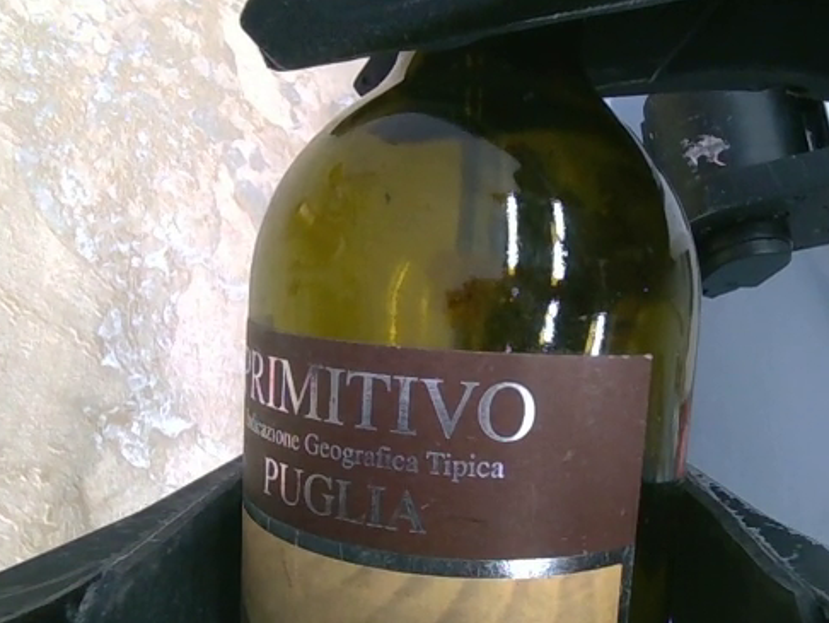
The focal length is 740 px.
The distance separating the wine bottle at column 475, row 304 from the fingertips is seven centimetres.
